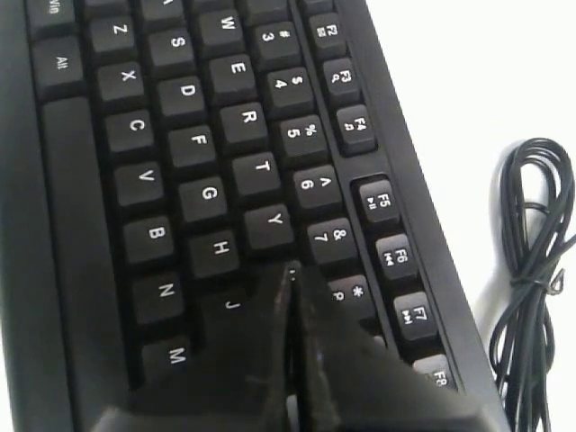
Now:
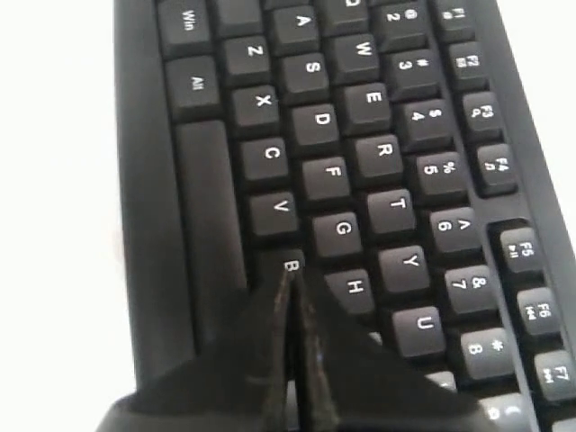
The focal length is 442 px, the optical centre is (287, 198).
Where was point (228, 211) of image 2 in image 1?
[93, 183]
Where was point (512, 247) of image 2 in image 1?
[370, 200]
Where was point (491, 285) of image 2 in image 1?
[352, 236]
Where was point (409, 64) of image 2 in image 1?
[272, 35]
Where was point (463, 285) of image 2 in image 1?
[325, 238]
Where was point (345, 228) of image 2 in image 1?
[210, 192]
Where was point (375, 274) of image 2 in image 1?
[241, 234]
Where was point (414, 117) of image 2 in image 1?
[277, 85]
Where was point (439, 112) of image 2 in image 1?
[301, 80]
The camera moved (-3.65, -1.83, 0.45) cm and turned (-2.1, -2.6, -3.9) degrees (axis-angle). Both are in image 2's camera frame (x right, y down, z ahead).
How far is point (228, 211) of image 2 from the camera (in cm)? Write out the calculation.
In image 1: (93, 183)
Lens distortion: small
Without the rotation = (93, 183) rotated by (2.1, 2.6, 3.9) degrees = (118, 155)
Parallax in x = 118 - 228 = -110 px
Pixels from centre = 118 - 287 = -169 px
Depth = (focal length × move right - pixels from centre × move ahead) / parallax = (442 × (-3.65) - (-169) × 0.45) / (-110) = (-1613.3 - (-76.05)) / (-110) = -1537.25 / (-110) = 14.0 cm
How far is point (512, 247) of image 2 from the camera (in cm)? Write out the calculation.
In image 1: (370, 200)
Lens distortion: small
Without the rotation = (370, 200) rotated by (2.1, 2.6, 3.9) degrees = (391, 190)
Parallax in x = 391 - 512 = -121 px
Pixels from centre = 391 - 287 = 104 px
Depth = (focal length × move right - pixels from centre × move ahead) / parallax = (442 × (-3.65) - 104 × 0.45) / (-121) = (-1613.3 - 46.8) / (-121) = -1660.1 / (-121) = 13.7 cm
